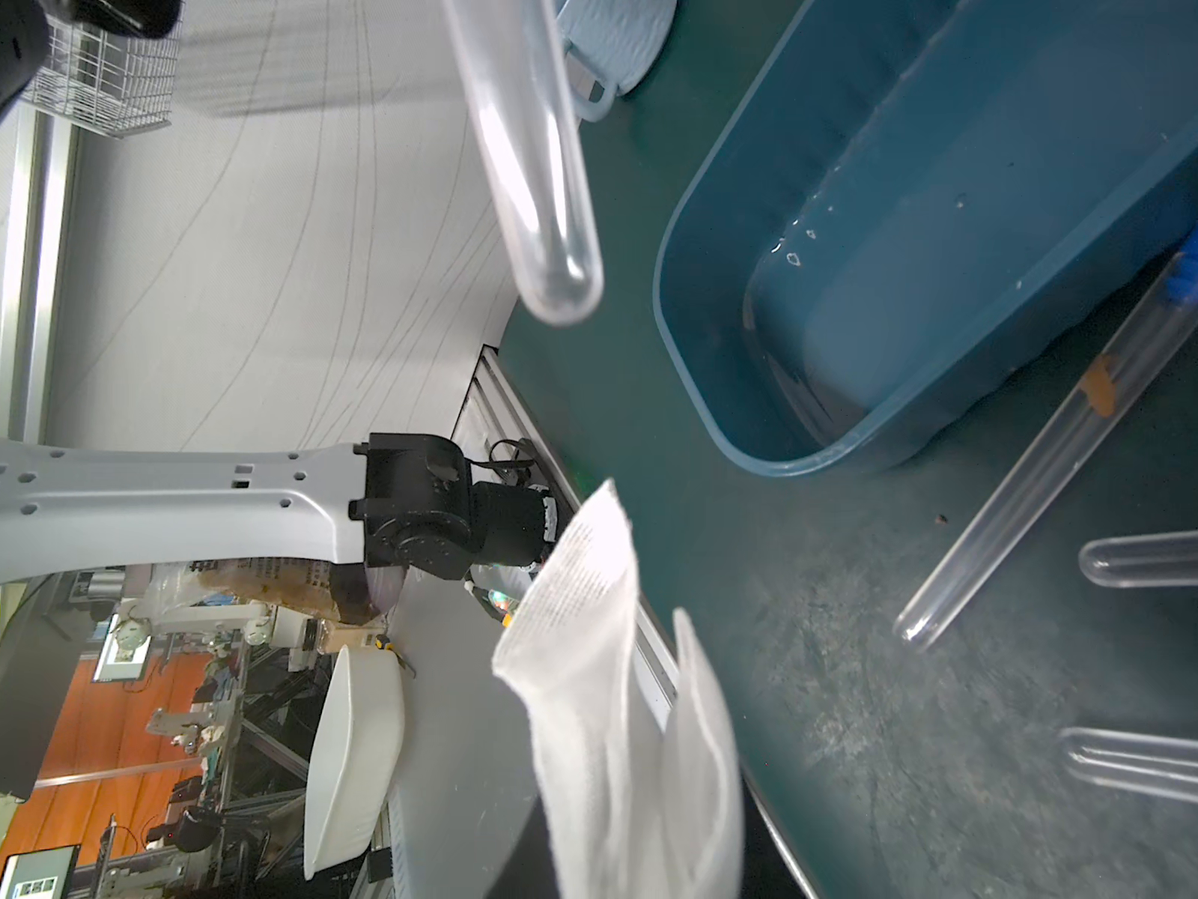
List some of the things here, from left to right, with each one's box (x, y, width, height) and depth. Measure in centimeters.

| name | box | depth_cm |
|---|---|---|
| white wire basket | [23, 16, 159, 122] | 40.1 |
| white plastic tub | [304, 647, 100, 232] | 55.5 |

